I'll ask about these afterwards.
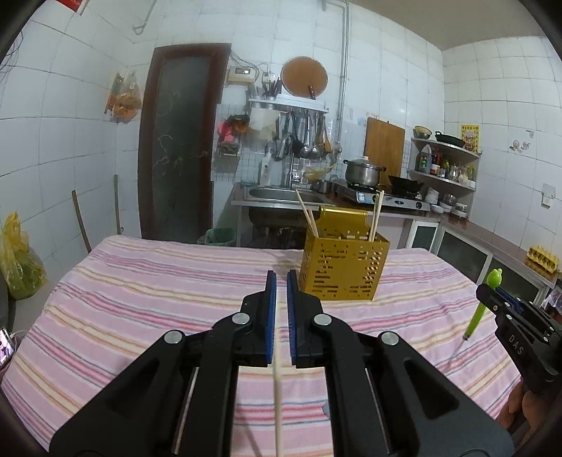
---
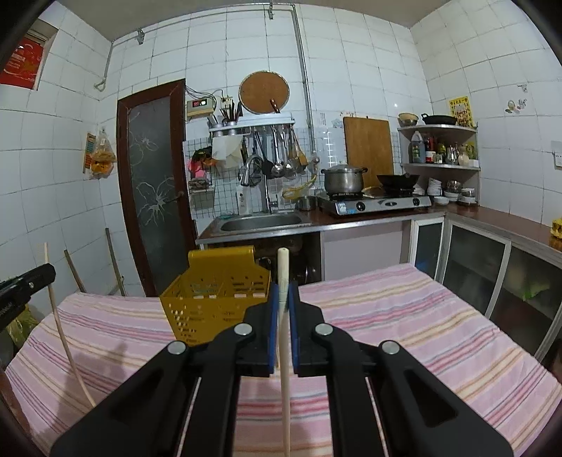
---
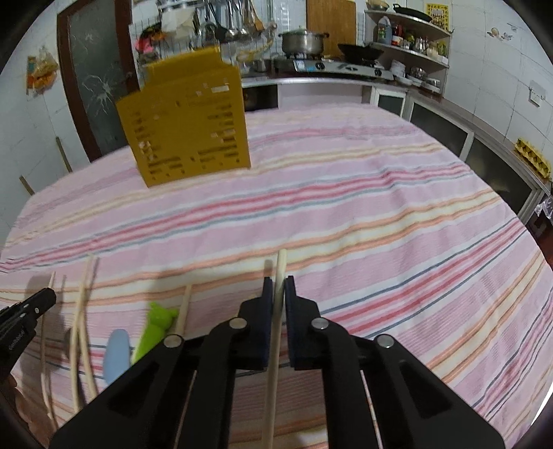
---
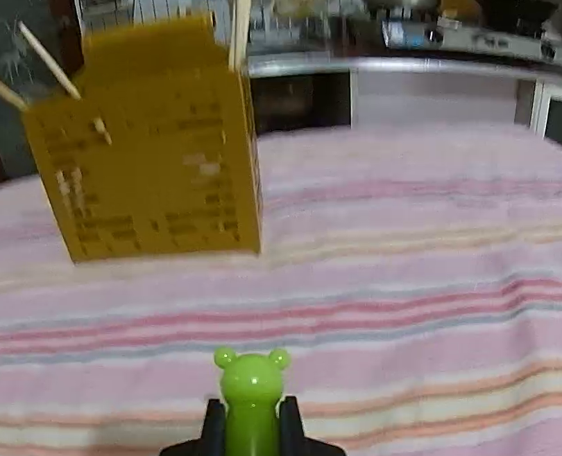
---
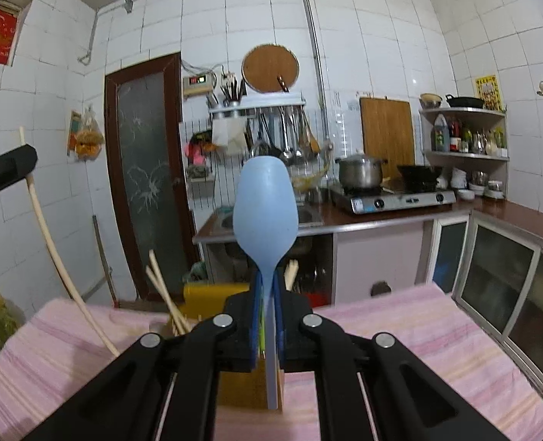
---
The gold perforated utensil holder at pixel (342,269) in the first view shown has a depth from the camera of 379 mm.
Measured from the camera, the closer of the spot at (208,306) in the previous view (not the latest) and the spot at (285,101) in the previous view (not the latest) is the spot at (208,306) in the previous view (not the latest).
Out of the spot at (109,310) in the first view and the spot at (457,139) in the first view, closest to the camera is the spot at (109,310) in the first view.
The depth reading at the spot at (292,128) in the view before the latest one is 1198 mm.
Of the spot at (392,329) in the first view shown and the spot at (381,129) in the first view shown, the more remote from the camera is the spot at (381,129) in the first view shown.
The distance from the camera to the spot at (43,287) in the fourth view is 280 mm.
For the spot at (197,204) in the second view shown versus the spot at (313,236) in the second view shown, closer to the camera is the spot at (313,236) in the second view shown.
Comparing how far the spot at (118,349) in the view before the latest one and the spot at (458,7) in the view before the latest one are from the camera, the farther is the spot at (458,7) in the view before the latest one.
